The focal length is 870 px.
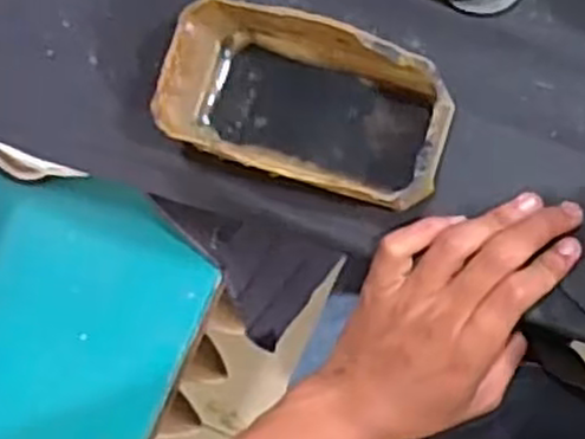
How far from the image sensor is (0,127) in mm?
534

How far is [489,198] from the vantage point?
451 mm

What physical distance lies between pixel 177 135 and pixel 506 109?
0.17 meters

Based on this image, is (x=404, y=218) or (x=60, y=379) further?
(x=60, y=379)

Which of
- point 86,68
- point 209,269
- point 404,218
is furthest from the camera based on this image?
point 209,269

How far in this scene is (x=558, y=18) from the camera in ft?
1.47

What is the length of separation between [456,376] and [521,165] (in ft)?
0.38

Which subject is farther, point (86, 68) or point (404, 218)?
point (86, 68)

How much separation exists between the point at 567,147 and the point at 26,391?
53.4 cm

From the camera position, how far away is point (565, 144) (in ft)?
1.47

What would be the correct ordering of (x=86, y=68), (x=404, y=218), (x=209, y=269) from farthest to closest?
(x=209, y=269) > (x=86, y=68) > (x=404, y=218)

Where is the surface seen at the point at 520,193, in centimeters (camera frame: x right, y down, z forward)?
(11.9, -1.4, 44.5)

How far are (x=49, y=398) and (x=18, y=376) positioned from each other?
30 mm

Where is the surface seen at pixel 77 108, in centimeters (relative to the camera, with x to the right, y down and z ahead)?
(-10.8, -5.9, 50.7)

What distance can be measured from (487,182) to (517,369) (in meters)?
0.11

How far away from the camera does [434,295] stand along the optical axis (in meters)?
0.44

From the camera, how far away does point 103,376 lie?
2.574ft

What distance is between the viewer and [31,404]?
2.624ft

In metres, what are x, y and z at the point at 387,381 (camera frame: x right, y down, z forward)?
(0.050, 0.085, 0.457)

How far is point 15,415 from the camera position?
0.80m

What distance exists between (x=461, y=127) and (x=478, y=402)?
15.1cm

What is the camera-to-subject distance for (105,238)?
0.78 m
